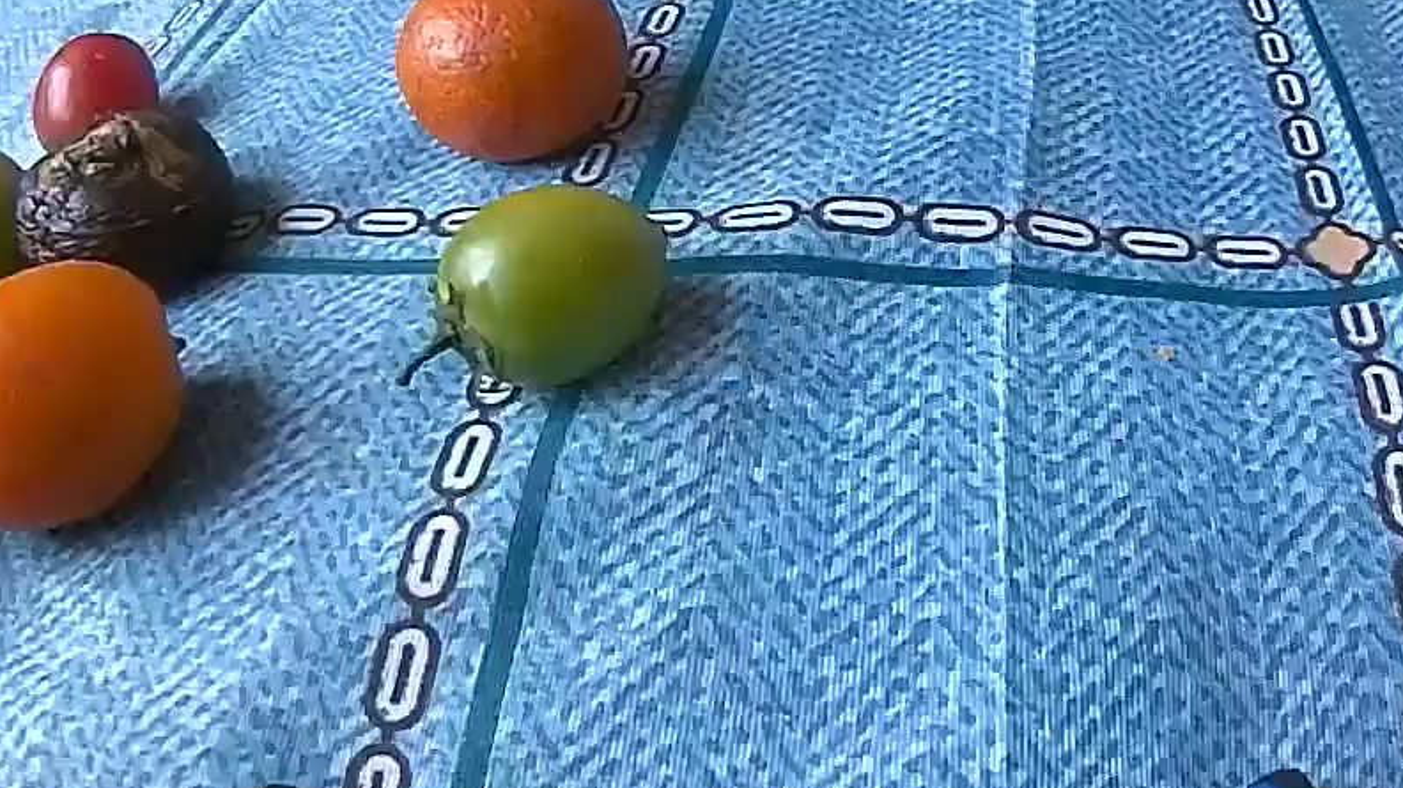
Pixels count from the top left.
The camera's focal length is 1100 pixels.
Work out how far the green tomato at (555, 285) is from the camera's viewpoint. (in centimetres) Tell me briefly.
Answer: The green tomato at (555, 285) is at a depth of 13.5cm.
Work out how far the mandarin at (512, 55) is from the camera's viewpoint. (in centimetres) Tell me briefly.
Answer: The mandarin at (512, 55) is at a depth of 16.4cm.
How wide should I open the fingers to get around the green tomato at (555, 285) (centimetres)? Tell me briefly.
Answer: Side to side, the width of the green tomato at (555, 285) is about 3.0cm.
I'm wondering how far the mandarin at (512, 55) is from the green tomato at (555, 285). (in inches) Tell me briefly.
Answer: The estimated distance from the mandarin at (512, 55) to the green tomato at (555, 285) is 2.2in.
